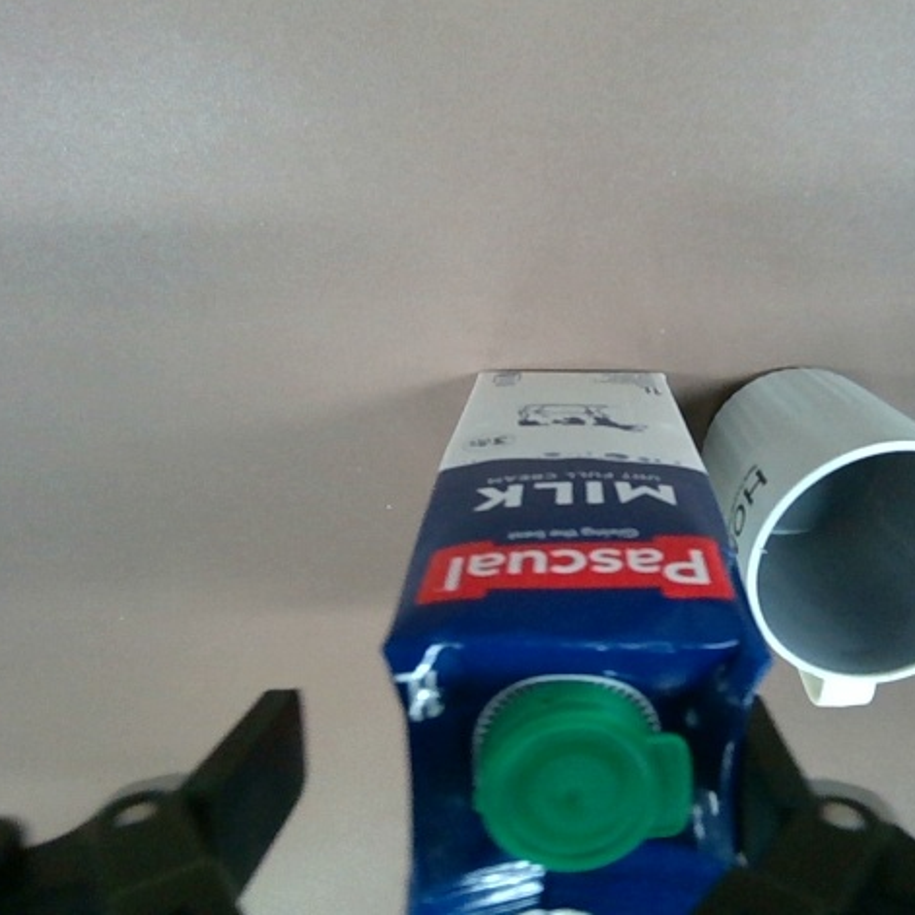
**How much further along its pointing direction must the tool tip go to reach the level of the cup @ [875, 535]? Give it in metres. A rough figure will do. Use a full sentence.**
Projected onto the approach axis, the distance from the fingertips to the cup @ [875, 535] comes to 0.14 m.

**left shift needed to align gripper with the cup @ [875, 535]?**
No

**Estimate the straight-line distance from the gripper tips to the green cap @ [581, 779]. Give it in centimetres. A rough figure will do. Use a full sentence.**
The gap from the gripper tips to the green cap @ [581, 779] is around 5 cm.

